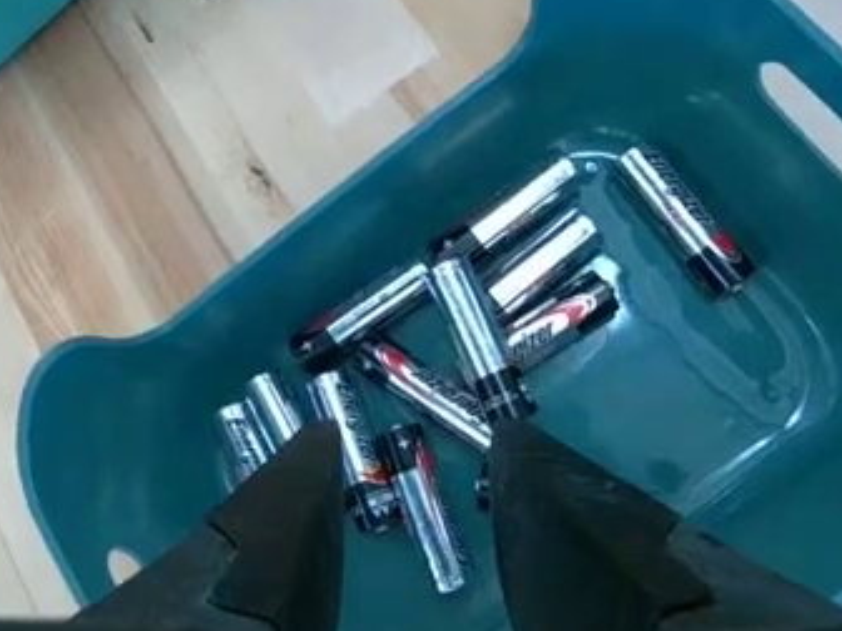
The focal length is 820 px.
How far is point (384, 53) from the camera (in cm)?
27.6
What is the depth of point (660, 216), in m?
0.234
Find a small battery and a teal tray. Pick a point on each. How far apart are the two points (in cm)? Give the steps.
Small battery: at (715, 261), depth ≈ 22.6 cm
Teal tray: at (833, 409), depth ≈ 21.9 cm
Gap across the image ≈ 5.0 cm
Depth gap = 22.6 - 21.9 = 0.7 cm
Straight-line distance = √(gap across the image² + depth gap²) = √(5.0² + 0.7²) = 5.0 cm
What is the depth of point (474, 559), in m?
0.240
